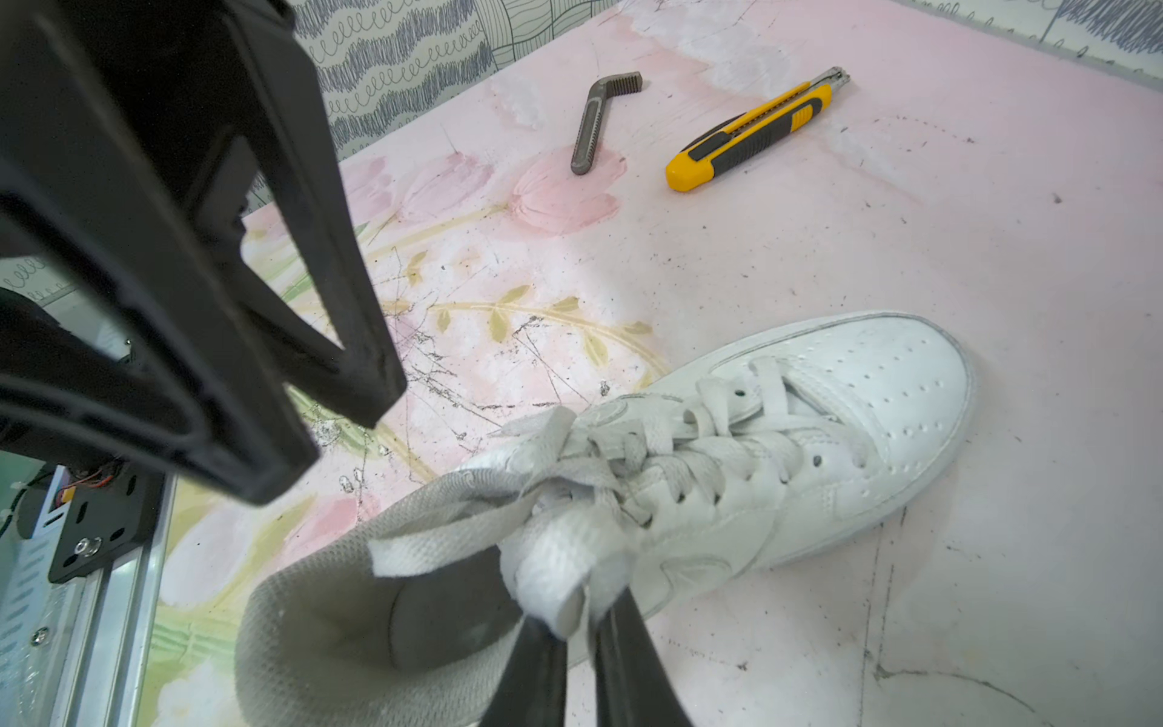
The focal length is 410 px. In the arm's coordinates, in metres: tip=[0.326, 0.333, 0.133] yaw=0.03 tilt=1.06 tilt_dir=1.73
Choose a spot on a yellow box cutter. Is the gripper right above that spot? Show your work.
Yellow box cutter: at (745, 134)
Going straight down, the gripper lands at: (578, 587)
Offset right in the image ≈ 0.106 m
Offset up in the image ≈ 0.285 m
Image right, in the arm's axes = (cos(yaw), sin(yaw)) = (cos(0.03), sin(0.03)) = (1.000, 0.030)
Image up, in the arm's axes = (-sin(yaw), cos(yaw)) = (-0.030, 1.000)
Move = offset right × image right + offset up × image up = 0.106 × (1.000, 0.030) + 0.285 × (-0.030, 1.000) = (0.097, 0.288) m
New position = tip + move = (0.326, 0.333) + (0.097, 0.288) = (0.423, 0.621) m
Distance to move = √(0.097² + 0.288²) = 0.304 m
Lined up (within 0.02 m)? 0.304 ≥ 0.02, so no
